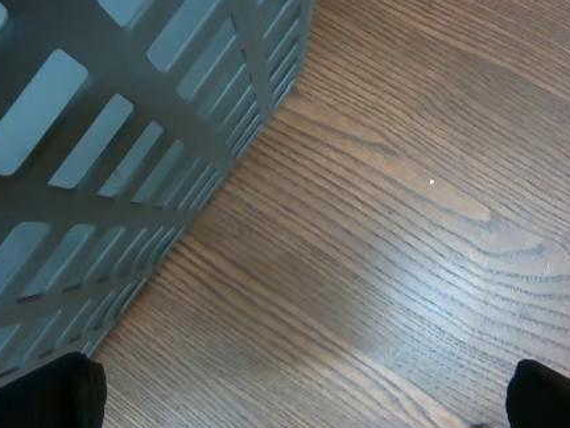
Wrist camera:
**Question:** Q: in the gripper's own frame, how should the end effector translate to align with the grey basket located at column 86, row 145?
Options: left 5.8 cm / up 4.1 cm | left 5.8 cm / down 4.1 cm | right 5.8 cm / down 4.1 cm | right 5.8 cm / up 4.1 cm
**Answer:** left 5.8 cm / up 4.1 cm

**Question:** Distance the end effector must still advance to draw level with the grey basket?
Options: 4.3 cm | 2.7 cm
**Answer:** 4.3 cm

